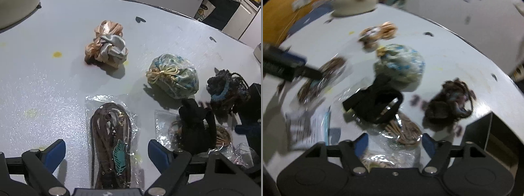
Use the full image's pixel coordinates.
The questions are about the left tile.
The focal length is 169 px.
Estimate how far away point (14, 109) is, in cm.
19.4
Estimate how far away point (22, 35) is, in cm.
26.8
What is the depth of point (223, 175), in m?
0.060
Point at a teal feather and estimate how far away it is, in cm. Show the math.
Location: (119, 157)
Edge pixels: (117, 141), (120, 173)
Apparent span = √((120 - 117)² + (173 - 141)²) = 32 px
True span ≈ 3.4 cm
Distance from the camera = focal length × true span / apparent span = 169 × 3.4 / 32 = 18.0 cm
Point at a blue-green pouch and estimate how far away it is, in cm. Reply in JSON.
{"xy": [173, 76], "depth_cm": 21.6}
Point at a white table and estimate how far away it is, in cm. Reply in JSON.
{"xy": [17, 85], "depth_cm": 21.3}
